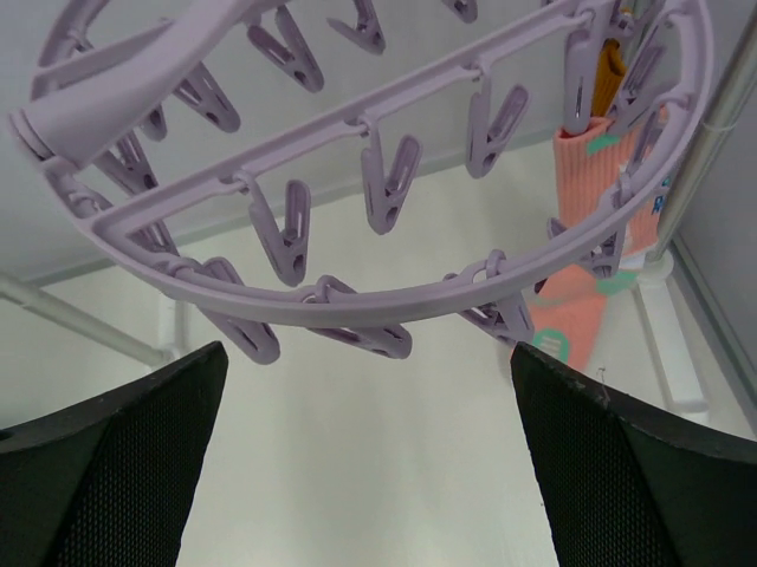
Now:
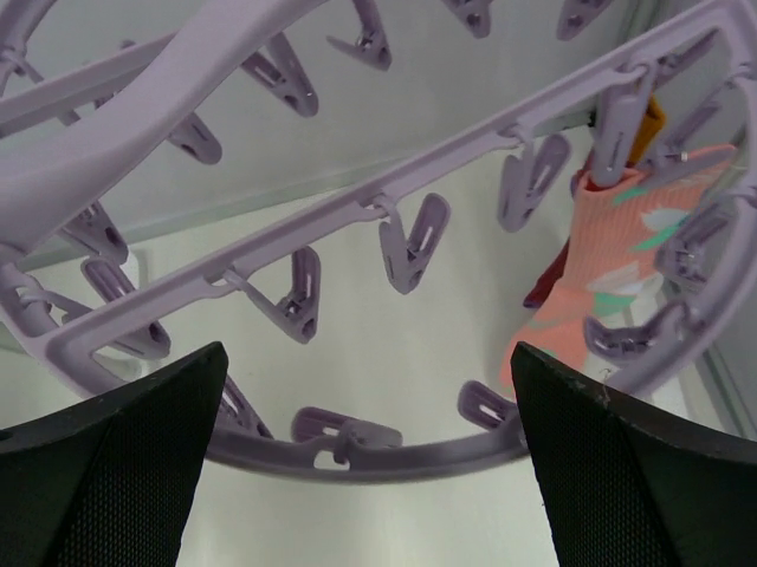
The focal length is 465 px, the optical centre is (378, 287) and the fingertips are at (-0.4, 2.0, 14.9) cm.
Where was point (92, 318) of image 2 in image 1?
[128, 205]
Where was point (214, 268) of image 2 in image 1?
[226, 172]
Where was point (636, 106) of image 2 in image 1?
[591, 51]
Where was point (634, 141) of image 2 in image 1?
[595, 86]
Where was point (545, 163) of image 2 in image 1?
[509, 113]
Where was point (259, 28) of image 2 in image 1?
out of view
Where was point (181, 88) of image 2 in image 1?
[192, 41]
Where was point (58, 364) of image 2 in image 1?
[102, 238]
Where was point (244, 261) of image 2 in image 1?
[250, 165]
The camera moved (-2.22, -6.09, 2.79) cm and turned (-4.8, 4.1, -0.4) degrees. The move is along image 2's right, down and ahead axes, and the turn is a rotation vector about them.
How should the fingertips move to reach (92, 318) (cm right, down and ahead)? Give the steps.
Match in image 1: (128, 205)
Lens distortion: small
With the camera's turn undone = (128, 205) rotated by (4.8, -4.1, 0.4) degrees = (79, 158)
Disparity in y = 158 - 318 = -160 px
Pixels from centre = 158 - 287 = -129 px
Depth = (focal length × move down - pixels from centre × move ahead) / disparity = (465 × (-6.09) - (-129) × 2.79) / (-160) = (-2831.85 - (-359.91)) / (-160) = -2471.94 / (-160) = 15.4 cm
Right of the camera = (x - centre x) × depth / focal length = (92 - 378) × 15.4 / 465 = -9.5 cm
Down from the camera = (y - centre y) × depth / focal length = (318 - 287) × 15.4 / 465 = 1.0 cm
From the fingertips = (right, down, depth) - fingertips = (-9.5, 1.0, 15.4) - (-0.4, 2.0, 14.9) = (-9.1, -1.0, 0.5) cm
If I closed now, would that point be between the fingertips? no
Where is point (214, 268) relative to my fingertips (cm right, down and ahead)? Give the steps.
Match in image 1: (226, 172)
Lens distortion: small
With the camera's turn undone = (226, 172) rotated by (4.8, -4.1, 0.4) degrees = (185, 125)
Disparity in y = 125 - 268 = -143 px
Pixels from centre = 125 - 287 = -162 px
Depth = (focal length × move down - pixels from centre × move ahead) / disparity = (465 × (-6.09) - (-162) × 2.79) / (-143) = (-2831.85 - (-451.98)) / (-143) = -2379.87 / (-143) = 16.6 cm
Right of the camera = (x - centre x) × depth / focal length = (214 - 378) × 16.6 / 465 = -5.9 cm
Down from the camera = (y - centre y) × depth / focal length = (268 - 287) × 16.6 / 465 = -0.7 cm
From the fingertips = (right, down, depth) - fingertips = (-5.9, -0.7, 16.6) - (-0.4, 2.0, 14.9) = (-5.5, -2.7, 1.7) cm
If I closed now, would that point be between the fingertips? no
